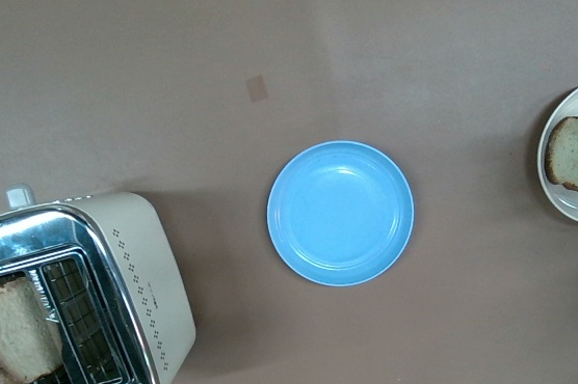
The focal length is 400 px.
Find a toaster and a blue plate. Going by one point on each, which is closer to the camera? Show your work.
Toaster: pixel (96, 255), depth: about 38.9 cm
Blue plate: pixel (340, 201), depth: about 55.7 cm
Depths: 38.9 < 55.7
Closer to the camera: toaster
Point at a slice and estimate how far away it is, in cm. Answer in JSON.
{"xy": [15, 344], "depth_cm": 37.8}
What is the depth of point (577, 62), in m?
0.534
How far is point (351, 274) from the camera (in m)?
0.573
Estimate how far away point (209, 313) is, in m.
0.594
